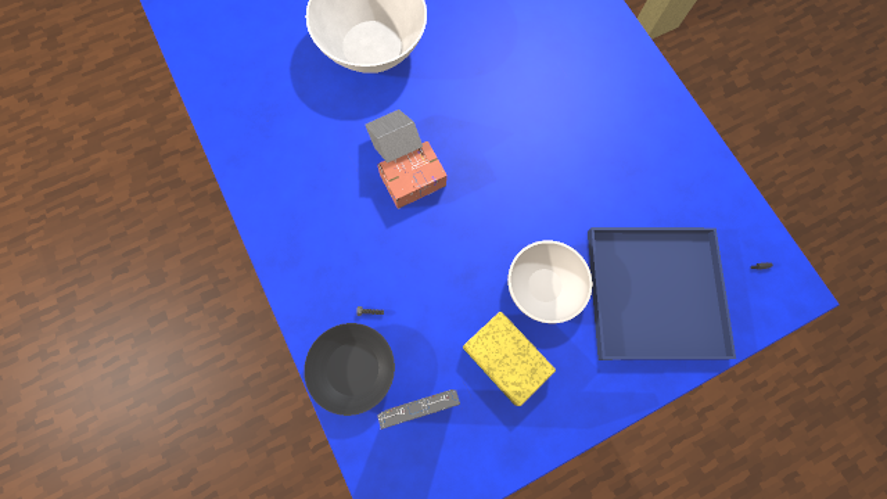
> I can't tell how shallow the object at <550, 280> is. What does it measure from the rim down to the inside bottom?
About 0.03m.
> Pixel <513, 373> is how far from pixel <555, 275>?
About 0.17m.
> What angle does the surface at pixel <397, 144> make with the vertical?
About 42 degrees.
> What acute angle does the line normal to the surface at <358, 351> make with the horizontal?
About 89 degrees.
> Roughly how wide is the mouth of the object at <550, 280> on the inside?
About 0.12m.
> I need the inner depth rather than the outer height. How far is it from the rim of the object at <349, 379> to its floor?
About 0.03m.
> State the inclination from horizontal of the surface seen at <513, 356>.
About 0 degrees.
